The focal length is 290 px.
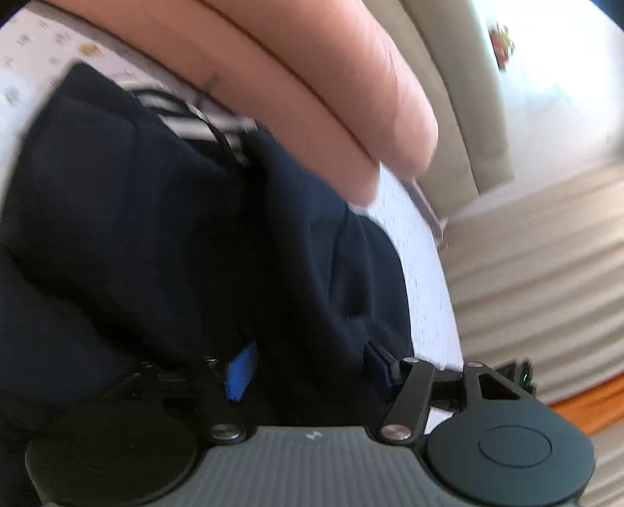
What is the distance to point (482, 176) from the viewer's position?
53.26 inches

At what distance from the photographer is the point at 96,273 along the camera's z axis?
9.1cm

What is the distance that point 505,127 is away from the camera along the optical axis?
3.380 feet

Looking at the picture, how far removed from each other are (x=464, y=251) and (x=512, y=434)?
2.09 meters

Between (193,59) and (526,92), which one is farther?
(526,92)

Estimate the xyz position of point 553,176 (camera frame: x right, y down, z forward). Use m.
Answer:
(1.792, -0.724, 1.535)

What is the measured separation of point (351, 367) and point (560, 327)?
1916 mm

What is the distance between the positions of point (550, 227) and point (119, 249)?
87.04 inches

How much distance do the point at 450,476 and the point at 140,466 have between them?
2.49 inches

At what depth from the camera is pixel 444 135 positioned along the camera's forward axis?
1069 millimetres

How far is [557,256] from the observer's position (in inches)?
55.51

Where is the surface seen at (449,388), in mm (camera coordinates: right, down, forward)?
(46, 39, 85)

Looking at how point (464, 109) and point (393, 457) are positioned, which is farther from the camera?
point (464, 109)

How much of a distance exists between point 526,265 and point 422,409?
6.616 ft

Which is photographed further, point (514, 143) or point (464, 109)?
point (514, 143)

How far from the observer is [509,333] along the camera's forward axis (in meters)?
1.51

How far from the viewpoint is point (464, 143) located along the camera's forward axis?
1120mm

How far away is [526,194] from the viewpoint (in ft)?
5.54

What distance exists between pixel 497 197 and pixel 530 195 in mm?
270

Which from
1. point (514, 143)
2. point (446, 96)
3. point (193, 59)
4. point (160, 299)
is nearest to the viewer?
point (160, 299)

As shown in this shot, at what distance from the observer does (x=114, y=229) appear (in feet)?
0.33

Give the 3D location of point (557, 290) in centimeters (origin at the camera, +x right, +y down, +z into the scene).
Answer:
(153.9, 11.2, 136.2)

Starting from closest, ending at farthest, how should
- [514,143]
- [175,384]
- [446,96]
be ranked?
[175,384]
[446,96]
[514,143]
